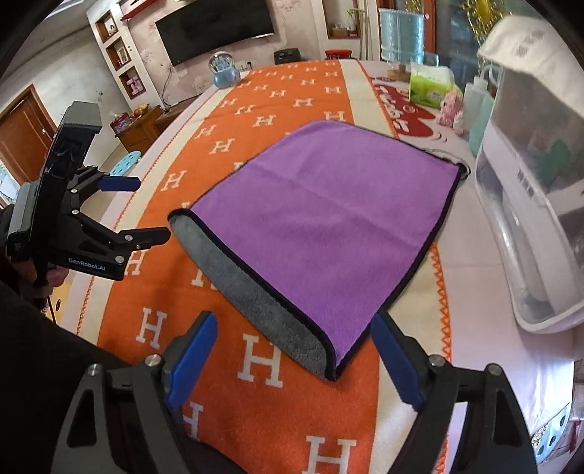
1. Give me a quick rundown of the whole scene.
A purple cloth with a dark border is spread out across a table in a room. A black gripper with blue tips reaches in from the left, and another pair of blue-tipped fingers is at the bottom of the frame. Bottles, a green pack and other small items sit toward the far end and right side, next to a clear plastic container.
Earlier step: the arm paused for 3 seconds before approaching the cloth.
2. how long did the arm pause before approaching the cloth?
It paused for 3 seconds.
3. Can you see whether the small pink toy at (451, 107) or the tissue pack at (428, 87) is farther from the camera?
My answer is the tissue pack.
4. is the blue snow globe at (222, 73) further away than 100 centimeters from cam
No.
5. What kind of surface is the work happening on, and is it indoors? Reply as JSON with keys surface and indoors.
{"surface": "covered table", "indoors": true}
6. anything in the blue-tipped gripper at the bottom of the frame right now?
No, it's empty
